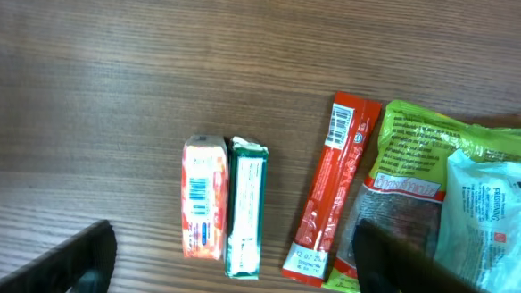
Which way, right or left in the image, would the white barcode label at (x=341, y=115) be shoved if the green packet at (x=248, y=155) were pushed straight into it?
right
Measuring the gap starting at the white barcode label at (x=341, y=115) and ending at the gripper, which direction would the ruler point, from the camera's view, right or left?
left
